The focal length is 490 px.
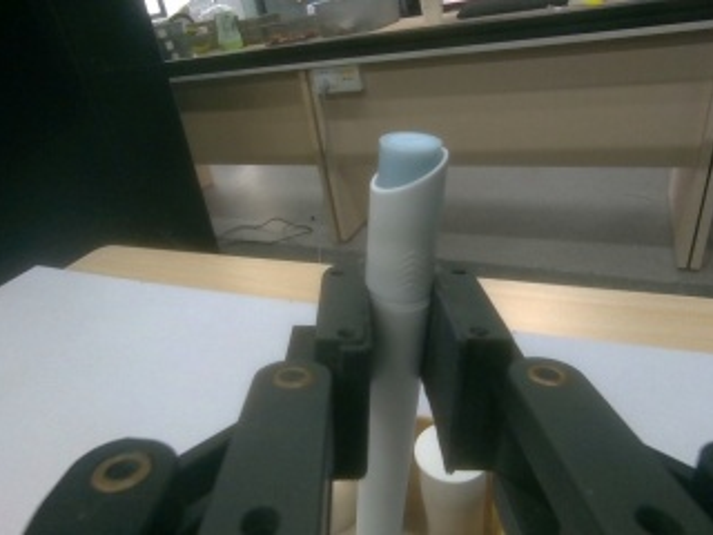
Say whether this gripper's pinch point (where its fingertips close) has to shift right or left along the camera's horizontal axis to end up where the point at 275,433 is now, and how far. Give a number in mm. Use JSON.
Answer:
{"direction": "left", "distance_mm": 17}

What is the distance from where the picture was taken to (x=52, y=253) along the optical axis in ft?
3.807

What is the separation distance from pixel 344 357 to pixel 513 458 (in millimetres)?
29

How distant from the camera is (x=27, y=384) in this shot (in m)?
0.411

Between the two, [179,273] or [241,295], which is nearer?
[241,295]

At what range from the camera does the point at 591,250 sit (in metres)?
1.654

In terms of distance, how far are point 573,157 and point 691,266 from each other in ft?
1.614

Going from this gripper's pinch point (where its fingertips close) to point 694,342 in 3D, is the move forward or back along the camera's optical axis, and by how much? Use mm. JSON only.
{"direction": "forward", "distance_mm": 245}

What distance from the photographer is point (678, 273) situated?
1.479 m

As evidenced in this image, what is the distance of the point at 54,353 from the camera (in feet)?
1.464

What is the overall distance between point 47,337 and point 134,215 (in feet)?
3.116

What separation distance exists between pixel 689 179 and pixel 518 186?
0.786m

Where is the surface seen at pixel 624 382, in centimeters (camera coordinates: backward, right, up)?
(-31.2, 17.3, -7.4)

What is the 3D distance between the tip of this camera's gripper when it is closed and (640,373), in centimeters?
27.9

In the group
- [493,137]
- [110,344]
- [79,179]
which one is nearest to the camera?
[110,344]

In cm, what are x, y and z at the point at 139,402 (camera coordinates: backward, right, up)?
(-37.1, -16.8, -10.4)

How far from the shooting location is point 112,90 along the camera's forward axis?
1.275m

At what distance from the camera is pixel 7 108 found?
108.6 centimetres

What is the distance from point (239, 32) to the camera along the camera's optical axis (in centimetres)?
176.6

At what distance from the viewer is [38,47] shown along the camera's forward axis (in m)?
1.151

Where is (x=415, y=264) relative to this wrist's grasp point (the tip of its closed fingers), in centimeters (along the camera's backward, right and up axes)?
(2.5, 0.3, 0.7)

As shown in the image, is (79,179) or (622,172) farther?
(622,172)

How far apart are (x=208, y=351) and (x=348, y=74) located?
53.08 inches

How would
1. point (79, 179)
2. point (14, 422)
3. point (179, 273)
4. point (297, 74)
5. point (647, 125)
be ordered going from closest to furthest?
point (14, 422), point (179, 273), point (79, 179), point (647, 125), point (297, 74)

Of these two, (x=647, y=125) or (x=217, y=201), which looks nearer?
(x=647, y=125)

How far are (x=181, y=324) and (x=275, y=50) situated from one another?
1.235 meters

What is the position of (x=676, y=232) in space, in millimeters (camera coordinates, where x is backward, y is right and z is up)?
(-1552, 1024, 111)
